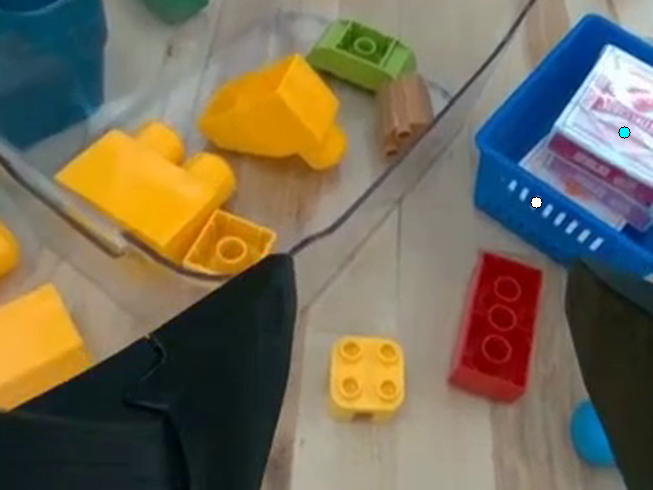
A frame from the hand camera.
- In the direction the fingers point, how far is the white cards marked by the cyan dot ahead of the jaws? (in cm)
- 22.4 cm.
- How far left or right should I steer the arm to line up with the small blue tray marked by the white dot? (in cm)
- Right: 6.7 cm.
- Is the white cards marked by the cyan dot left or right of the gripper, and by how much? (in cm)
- Right: 11.8 cm.
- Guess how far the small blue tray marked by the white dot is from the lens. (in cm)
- 32.0 cm.
